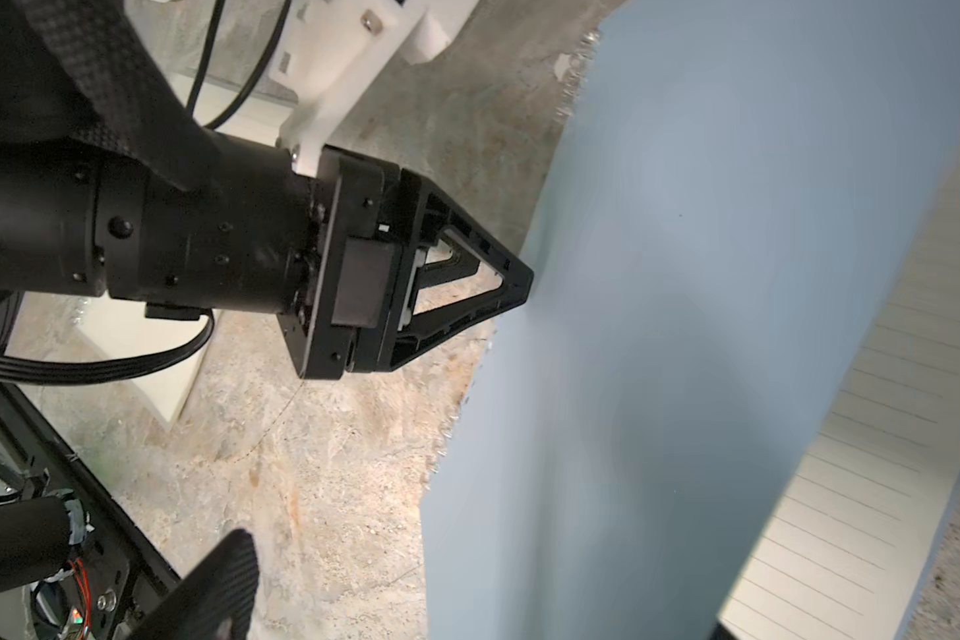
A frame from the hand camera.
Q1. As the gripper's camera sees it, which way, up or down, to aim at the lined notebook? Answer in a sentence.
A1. It's down.

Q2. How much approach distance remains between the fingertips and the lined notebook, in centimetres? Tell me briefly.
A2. 4.3 cm.

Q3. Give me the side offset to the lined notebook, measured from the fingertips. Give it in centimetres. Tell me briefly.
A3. About 15.3 cm right.

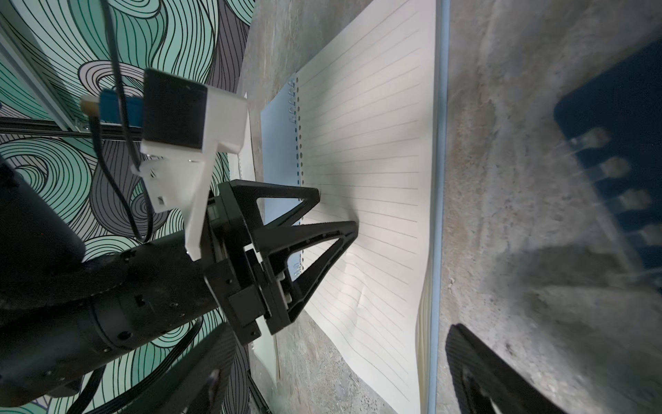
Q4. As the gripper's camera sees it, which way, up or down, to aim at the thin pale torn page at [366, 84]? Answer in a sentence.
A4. It's up.

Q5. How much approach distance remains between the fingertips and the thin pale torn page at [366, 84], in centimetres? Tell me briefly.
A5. 12.3 cm.

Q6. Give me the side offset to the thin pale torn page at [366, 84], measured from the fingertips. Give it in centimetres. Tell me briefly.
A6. About 2.2 cm right.

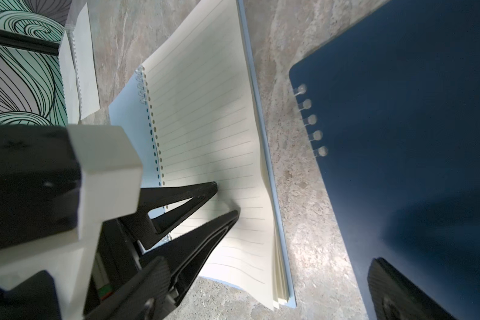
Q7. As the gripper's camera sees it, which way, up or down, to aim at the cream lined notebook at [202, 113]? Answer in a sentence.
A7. It's up.

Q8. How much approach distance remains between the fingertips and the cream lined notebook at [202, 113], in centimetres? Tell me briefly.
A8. 14.1 cm.

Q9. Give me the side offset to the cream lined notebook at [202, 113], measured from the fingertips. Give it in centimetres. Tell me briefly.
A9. About 6.4 cm left.

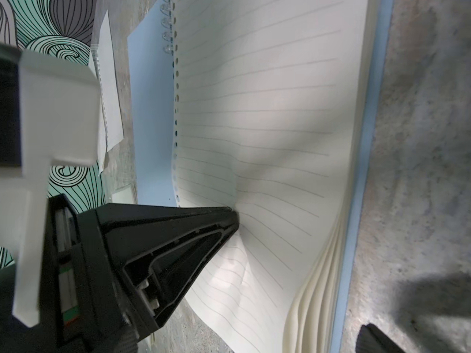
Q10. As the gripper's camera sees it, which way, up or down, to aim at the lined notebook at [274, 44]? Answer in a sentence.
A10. It's up.

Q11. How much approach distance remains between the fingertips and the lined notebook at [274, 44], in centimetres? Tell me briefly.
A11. 8.6 cm.

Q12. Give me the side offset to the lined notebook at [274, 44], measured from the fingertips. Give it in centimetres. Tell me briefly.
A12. About 1.6 cm right.

